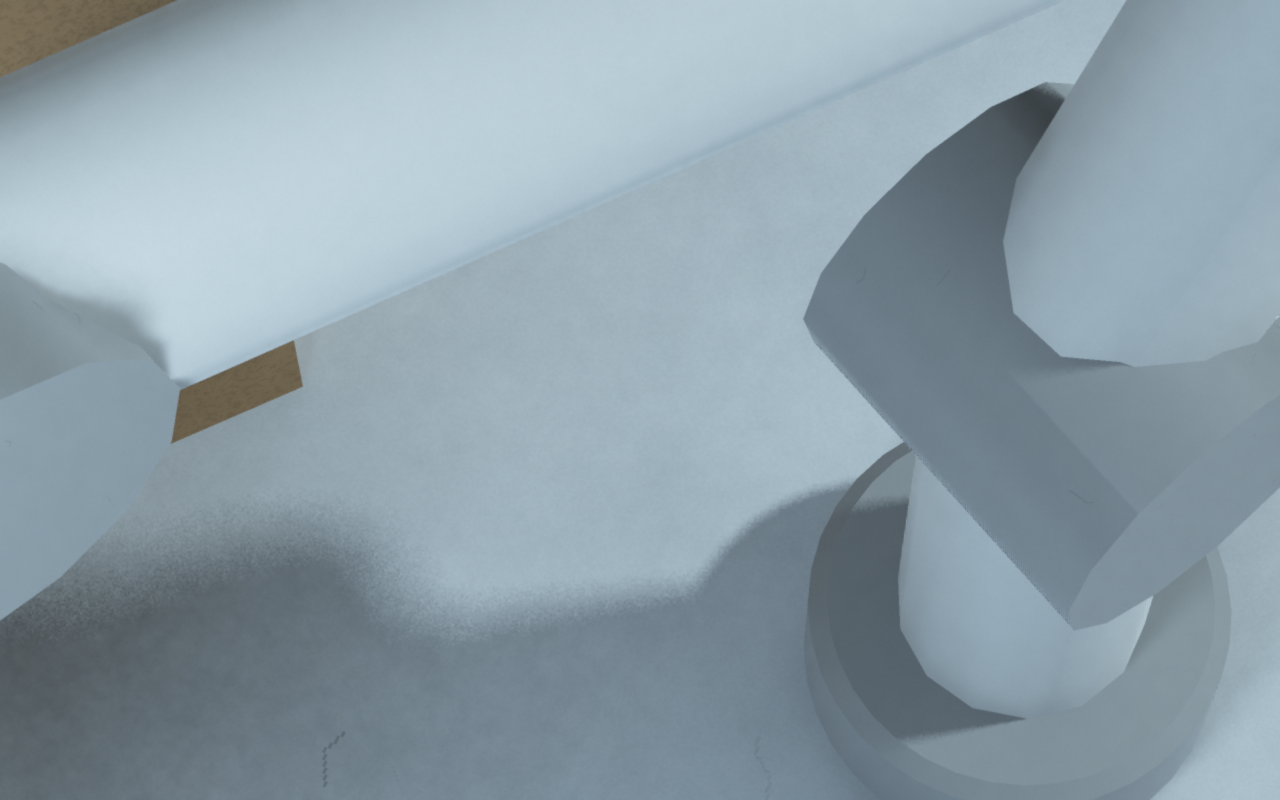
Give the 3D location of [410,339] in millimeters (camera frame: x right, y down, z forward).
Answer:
(-53, -14, 960)

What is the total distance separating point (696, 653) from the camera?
929 mm

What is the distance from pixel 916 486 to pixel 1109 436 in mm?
102

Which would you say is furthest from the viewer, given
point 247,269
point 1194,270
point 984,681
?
point 984,681

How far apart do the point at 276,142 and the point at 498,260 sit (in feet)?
1.201

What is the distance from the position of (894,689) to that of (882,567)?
28 mm

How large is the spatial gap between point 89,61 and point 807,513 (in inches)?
14.11

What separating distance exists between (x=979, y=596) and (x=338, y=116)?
0.875 ft

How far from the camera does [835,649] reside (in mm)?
892

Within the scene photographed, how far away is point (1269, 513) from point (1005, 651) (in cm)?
11.6

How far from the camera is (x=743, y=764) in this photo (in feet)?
3.013

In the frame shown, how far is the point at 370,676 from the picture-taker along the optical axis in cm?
92.7

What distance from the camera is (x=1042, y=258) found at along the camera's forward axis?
73.7 cm

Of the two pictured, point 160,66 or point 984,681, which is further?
point 984,681

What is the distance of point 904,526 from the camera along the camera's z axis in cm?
90.3

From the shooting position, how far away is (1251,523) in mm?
941

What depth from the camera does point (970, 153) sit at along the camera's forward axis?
0.756m

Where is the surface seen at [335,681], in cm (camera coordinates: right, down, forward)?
(-6.8, 6.3, 92.7)

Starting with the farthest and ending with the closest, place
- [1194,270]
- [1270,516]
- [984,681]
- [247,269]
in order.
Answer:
[1270,516] → [984,681] → [1194,270] → [247,269]

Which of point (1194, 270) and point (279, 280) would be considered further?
point (1194, 270)

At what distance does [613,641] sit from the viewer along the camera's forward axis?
93.0cm

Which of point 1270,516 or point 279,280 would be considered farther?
point 1270,516

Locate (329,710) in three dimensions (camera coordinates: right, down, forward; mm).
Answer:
(-69, 69, 924)
